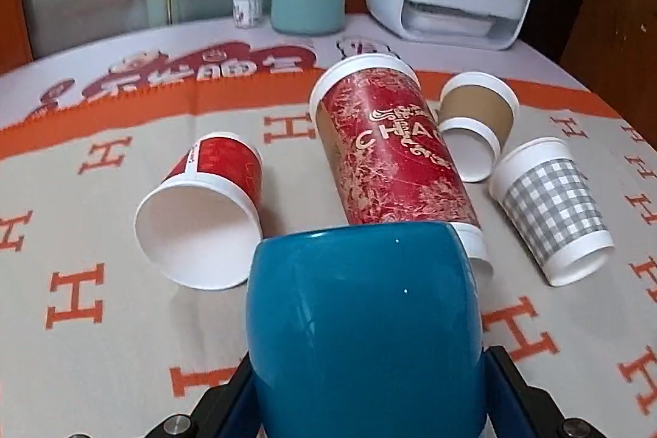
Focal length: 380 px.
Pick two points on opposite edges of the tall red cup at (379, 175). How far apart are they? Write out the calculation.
True size ≈ 6.5 cm
Opposite edges: (338, 193), (447, 148)
Apparent size = √((447 - 338)² + (193 - 148)²) = 118 px
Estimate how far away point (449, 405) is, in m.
0.081
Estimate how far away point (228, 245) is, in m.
0.179
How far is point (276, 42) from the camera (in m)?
0.430
